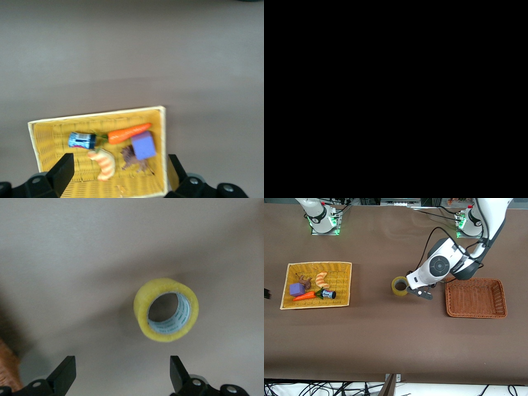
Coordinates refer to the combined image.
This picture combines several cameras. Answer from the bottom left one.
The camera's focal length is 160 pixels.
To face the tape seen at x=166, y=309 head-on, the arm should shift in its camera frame up.
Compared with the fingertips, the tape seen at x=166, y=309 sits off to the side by 78 mm to the right.
